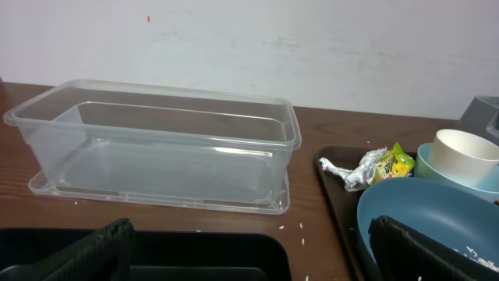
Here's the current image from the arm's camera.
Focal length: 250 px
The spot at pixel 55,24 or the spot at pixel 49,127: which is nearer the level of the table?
the spot at pixel 49,127
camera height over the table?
roughly 24.0 cm
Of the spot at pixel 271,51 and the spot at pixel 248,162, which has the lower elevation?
the spot at pixel 248,162
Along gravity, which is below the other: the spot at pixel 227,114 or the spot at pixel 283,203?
the spot at pixel 283,203
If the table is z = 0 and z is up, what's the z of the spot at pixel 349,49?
roughly 13.8 cm
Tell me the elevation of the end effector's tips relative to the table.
roughly 16.1 cm
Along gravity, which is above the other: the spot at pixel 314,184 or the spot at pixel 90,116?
the spot at pixel 90,116
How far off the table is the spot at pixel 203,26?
roughly 15.6 cm
